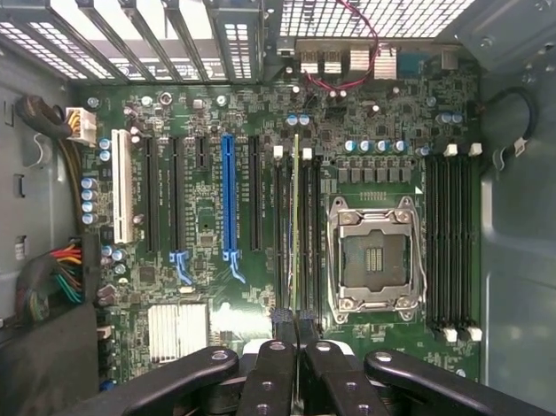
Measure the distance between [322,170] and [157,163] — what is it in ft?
0.43

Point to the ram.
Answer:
[295, 225]

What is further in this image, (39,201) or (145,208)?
(145,208)

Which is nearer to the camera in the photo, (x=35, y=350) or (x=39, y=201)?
(x=35, y=350)

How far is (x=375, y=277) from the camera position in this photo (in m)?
0.28

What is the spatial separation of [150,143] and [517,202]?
27.7 centimetres

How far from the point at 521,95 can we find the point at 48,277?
33.4 cm

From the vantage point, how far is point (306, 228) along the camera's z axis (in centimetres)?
28.0

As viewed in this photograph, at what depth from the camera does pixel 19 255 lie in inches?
8.36

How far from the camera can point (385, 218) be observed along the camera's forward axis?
0.919 feet

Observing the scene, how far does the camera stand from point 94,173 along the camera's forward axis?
273 millimetres

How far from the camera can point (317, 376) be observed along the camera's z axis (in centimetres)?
9.2

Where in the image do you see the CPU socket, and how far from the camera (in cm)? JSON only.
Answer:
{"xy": [375, 260], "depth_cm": 28.2}

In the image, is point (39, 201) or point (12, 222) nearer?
point (12, 222)

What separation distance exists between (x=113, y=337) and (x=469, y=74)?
0.36 metres

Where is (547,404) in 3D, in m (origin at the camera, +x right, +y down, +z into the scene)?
(0.175, 0.128, 0.224)

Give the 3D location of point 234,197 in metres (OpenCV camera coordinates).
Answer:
(-0.034, -0.008, 0.275)

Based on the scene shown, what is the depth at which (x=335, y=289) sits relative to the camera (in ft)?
0.93

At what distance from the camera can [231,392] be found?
9.4 cm
